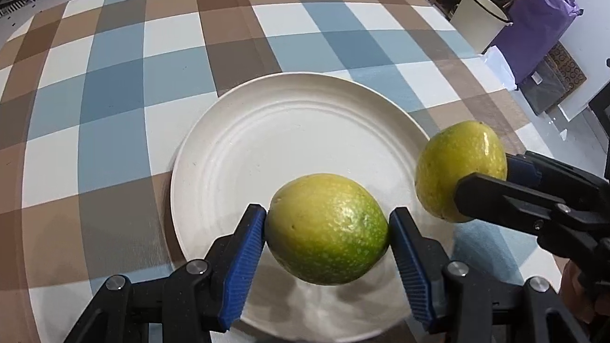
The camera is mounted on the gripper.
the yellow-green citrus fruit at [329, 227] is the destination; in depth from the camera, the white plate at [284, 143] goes closer
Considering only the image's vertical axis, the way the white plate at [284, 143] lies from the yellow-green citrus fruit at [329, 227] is up.
